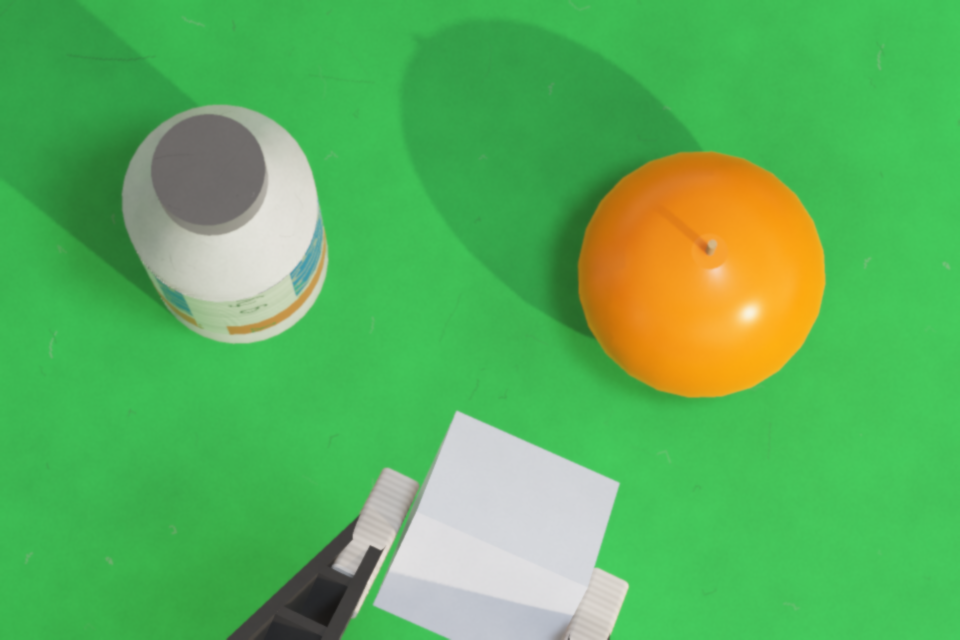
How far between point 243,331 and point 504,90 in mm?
110

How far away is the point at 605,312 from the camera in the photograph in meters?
0.86

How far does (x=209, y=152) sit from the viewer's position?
2.639 ft

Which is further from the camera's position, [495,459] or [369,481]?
[369,481]

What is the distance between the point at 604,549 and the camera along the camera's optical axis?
35.48 inches

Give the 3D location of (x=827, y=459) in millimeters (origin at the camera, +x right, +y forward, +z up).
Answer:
(103, 906, -41)

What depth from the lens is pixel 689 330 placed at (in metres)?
0.85

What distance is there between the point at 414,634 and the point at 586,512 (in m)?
0.22

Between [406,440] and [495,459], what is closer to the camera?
[495,459]

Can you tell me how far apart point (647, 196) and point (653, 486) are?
9.4 centimetres

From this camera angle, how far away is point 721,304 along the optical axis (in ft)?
2.79

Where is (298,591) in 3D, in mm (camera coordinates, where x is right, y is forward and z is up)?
(-38, 641, -57)

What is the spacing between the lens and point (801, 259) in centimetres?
86.1

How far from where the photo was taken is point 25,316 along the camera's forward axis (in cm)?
91.3

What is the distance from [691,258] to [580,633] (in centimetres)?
20.7

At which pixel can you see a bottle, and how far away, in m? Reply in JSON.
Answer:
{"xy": [227, 222], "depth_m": 0.802}

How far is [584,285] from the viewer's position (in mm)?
873

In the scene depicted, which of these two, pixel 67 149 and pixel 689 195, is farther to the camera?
pixel 67 149
